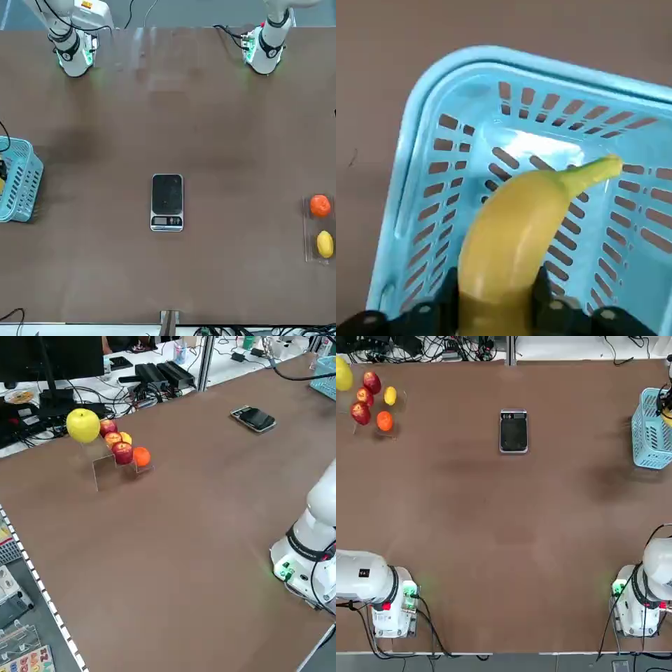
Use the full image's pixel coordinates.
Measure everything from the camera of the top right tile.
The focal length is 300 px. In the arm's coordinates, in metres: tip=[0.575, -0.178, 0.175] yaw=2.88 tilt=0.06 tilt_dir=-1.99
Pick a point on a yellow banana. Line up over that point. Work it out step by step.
Yellow banana: at (513, 233)
Where the gripper would land: (499, 279)
Error right in the picture ≈ 0.008 m
Error up in the picture ≈ 0.029 m
Picture right, in the arm's axes = (cos(yaw), sin(yaw)) = (cos(2.88), sin(2.88)) = (-0.966, 0.259)
Picture up, in the arm's axes = (-sin(yaw), cos(yaw)) = (-0.259, -0.966)
Move = error right · picture right + error up · picture up = 0.008 · (-0.966, 0.259) + 0.029 · (-0.259, -0.966) = (-0.015, -0.026) m
Goal = tip + move = (0.575, -0.178) + (-0.015, -0.026) = (0.560, -0.204) m
Distance to move = √((-0.015)² + (-0.026)²) = 0.030 m
Lined up already (within 0.02 m)? 0.030 ≥ 0.02, so no
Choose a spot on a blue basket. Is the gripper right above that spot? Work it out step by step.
Blue basket: at (561, 64)
Where the gripper would land: (499, 279)
Error right in the picture ≈ 0.035 m
Error up in the picture ≈ 0.115 m
Picture right, in the arm's axes = (cos(yaw), sin(yaw)) = (cos(2.88), sin(2.88)) = (-0.966, 0.259)
Picture up, in the arm's axes = (-sin(yaw), cos(yaw)) = (-0.259, -0.966)
Move = error right · picture right + error up · picture up = 0.035 · (-0.966, 0.259) + 0.115 · (-0.259, -0.966) = (-0.064, -0.102) m
Goal = tip + move = (0.575, -0.178) + (-0.064, -0.102) = (0.511, -0.280) m
Distance to move = √((-0.064)² + (-0.102)²) = 0.120 m
Lined up (within 0.02 m)? 0.120 ≥ 0.02, so no
